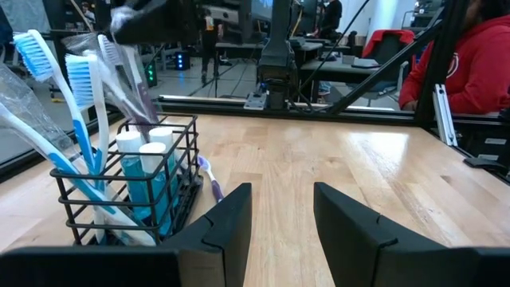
Distance from the claw tips to the blue-white toothbrush seen at (41, 64) is estimated at 18 centimeters.
With the gripper as reference, the purple-handled toothbrush seen at (205, 164) sits to the left.
The remaining forward travel before the fingers are even with the purple-handled toothbrush seen at (205, 164) is 27 centimeters.
